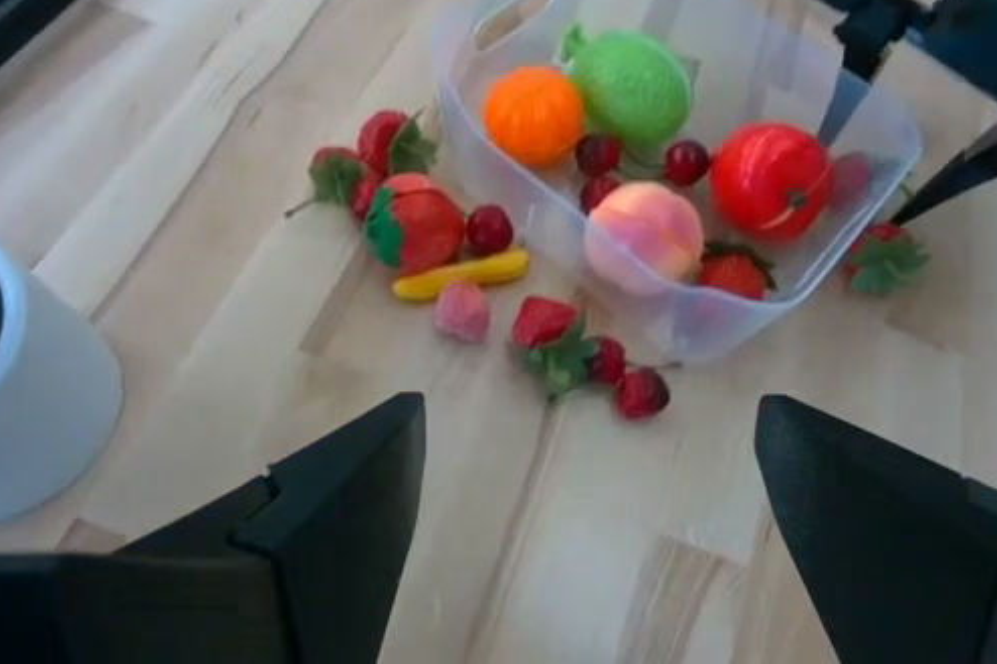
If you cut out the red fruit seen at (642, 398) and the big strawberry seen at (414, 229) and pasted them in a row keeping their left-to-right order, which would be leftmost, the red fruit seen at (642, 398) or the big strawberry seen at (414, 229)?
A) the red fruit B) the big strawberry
B
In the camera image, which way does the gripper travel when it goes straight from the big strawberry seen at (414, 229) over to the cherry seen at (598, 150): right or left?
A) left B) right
B
